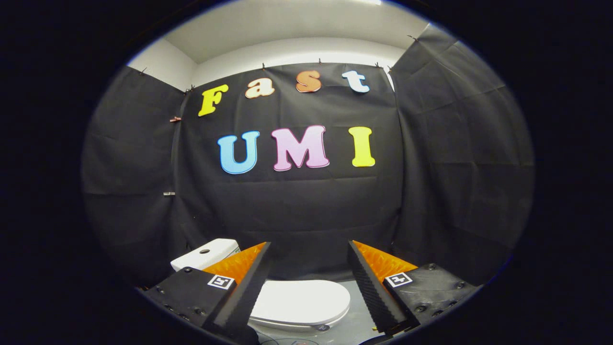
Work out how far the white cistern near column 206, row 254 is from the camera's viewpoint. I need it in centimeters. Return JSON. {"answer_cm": 47.2}
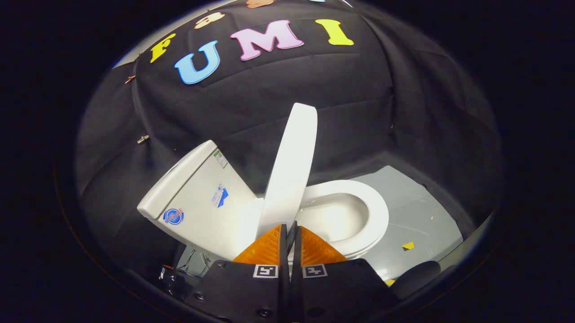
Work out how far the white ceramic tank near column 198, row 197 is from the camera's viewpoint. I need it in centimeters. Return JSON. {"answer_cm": 33.0}
